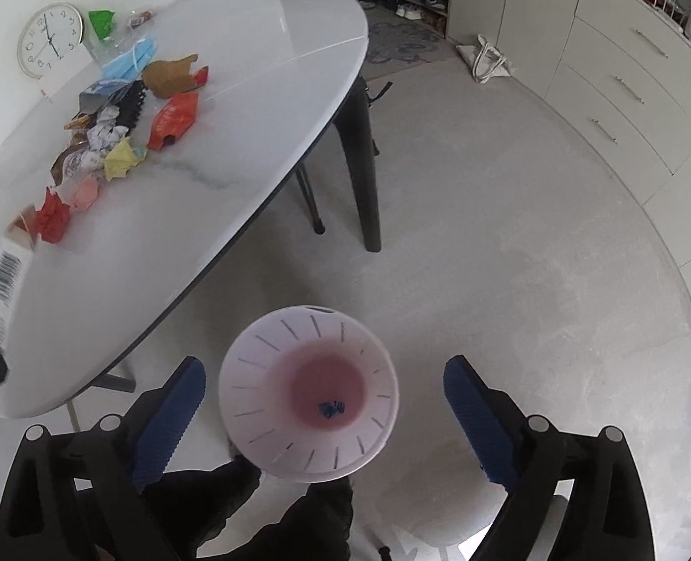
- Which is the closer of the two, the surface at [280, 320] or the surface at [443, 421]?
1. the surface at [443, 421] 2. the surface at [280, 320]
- 2
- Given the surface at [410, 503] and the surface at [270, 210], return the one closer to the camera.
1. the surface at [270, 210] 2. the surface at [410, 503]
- 2
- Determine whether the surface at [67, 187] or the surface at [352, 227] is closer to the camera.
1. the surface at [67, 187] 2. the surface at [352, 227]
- 1
